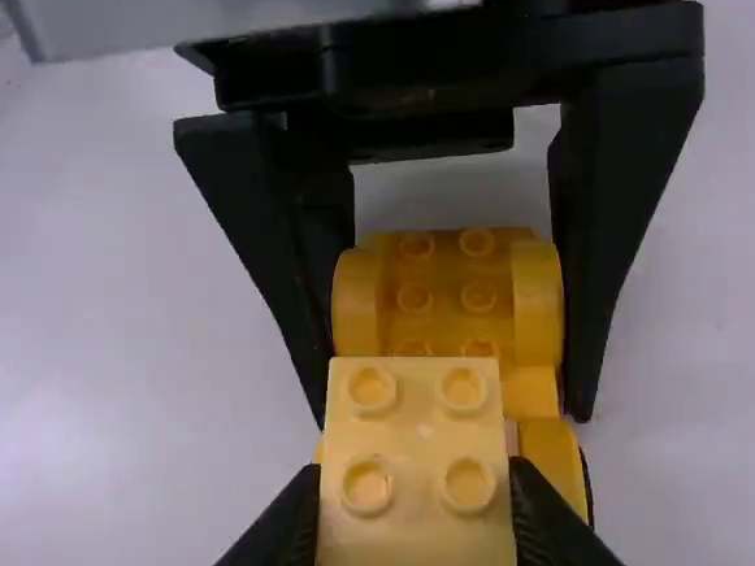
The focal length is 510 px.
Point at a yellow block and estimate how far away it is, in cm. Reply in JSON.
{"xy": [413, 530], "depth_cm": 8.3}
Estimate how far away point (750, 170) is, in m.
0.17
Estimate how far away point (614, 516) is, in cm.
12.4
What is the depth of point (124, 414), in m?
0.15
